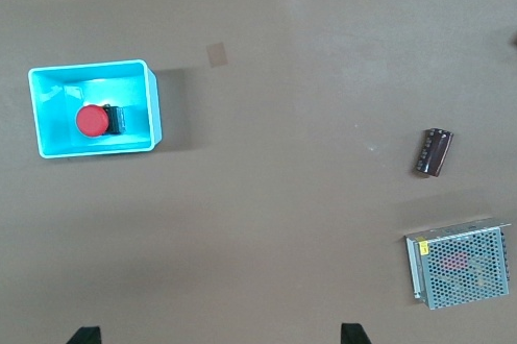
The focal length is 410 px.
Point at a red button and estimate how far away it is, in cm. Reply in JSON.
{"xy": [92, 117], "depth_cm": 48.0}
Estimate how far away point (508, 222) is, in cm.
56.6
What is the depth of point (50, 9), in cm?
53.8
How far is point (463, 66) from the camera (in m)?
0.538
